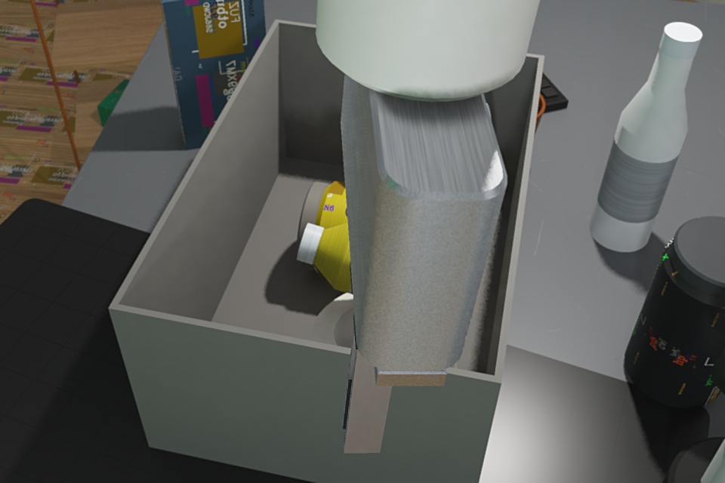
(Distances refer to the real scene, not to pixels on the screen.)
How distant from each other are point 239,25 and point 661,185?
44.2cm

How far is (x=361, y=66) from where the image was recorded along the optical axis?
0.639ft

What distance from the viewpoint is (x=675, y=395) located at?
0.699 metres

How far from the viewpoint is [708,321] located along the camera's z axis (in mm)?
633

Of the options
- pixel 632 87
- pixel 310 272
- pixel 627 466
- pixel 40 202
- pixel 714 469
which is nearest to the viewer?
pixel 714 469

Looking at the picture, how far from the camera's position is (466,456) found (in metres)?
0.588

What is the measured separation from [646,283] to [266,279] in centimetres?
36.5

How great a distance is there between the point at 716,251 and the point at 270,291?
0.388 m

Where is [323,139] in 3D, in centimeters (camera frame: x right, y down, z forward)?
(-4.2, -10.9, 91.0)

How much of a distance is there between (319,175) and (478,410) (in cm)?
42.8

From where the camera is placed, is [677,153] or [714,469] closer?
[714,469]

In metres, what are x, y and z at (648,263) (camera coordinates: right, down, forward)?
(0.282, 0.021, 0.837)

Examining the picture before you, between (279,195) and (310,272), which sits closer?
(310,272)

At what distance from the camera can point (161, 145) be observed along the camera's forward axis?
3.131 feet

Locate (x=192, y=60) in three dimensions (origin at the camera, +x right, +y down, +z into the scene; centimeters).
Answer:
(-17.4, -18.6, 87.3)

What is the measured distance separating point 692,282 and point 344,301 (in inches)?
10.62

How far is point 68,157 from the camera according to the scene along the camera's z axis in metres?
2.389

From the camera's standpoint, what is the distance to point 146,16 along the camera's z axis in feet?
6.673

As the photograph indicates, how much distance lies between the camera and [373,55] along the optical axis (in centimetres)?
19.1

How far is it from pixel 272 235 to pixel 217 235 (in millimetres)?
110

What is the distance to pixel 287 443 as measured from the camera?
0.629 metres

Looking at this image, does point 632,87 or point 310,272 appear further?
point 632,87

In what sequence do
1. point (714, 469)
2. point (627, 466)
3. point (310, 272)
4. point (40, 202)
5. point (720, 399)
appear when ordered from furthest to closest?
1. point (40, 202)
2. point (310, 272)
3. point (720, 399)
4. point (627, 466)
5. point (714, 469)
